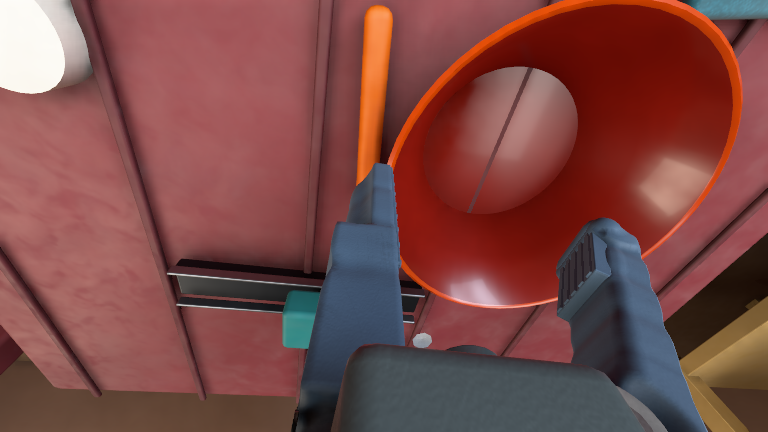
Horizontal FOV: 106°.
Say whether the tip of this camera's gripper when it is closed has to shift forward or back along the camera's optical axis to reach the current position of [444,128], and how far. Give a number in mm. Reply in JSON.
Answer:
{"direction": "forward", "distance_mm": 103}

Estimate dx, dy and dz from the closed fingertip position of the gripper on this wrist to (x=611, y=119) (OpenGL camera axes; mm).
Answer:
(178, 65, -82)

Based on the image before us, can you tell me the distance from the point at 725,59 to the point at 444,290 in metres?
0.214

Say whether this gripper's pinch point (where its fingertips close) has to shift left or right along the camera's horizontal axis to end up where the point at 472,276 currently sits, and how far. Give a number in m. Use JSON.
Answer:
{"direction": "right", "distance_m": 0.079}

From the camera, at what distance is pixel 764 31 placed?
0.231 meters

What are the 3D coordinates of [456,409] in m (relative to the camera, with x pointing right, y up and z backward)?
(0.007, -0.018, -0.027)

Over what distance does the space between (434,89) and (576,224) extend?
0.206m

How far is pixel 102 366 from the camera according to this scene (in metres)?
0.441

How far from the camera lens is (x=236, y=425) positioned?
1.493 m

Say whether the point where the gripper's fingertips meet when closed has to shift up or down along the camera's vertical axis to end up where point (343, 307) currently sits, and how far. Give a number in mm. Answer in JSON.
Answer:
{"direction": "down", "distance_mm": 32}

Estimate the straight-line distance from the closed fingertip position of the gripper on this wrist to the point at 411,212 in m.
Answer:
0.101

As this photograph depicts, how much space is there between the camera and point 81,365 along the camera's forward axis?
43.1 cm

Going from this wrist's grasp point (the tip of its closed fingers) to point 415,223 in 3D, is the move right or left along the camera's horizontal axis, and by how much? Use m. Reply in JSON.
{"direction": "right", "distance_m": 0.025}

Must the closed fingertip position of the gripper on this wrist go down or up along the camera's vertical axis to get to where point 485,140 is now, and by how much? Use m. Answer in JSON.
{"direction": "up", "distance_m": 0.056}

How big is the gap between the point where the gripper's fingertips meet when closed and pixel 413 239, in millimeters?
99

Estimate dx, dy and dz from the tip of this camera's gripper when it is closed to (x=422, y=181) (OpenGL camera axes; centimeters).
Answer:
(3.4, 2.1, -12.1)

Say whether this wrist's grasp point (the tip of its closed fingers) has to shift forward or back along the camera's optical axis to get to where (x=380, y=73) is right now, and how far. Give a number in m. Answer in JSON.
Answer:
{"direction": "forward", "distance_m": 0.066}

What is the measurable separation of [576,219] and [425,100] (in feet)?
0.672

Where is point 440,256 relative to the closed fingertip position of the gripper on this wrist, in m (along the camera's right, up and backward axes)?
(0.049, -0.048, -0.114)

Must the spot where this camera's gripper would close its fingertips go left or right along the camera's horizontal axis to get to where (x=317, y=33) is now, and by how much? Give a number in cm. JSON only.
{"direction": "left", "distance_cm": 5.0}
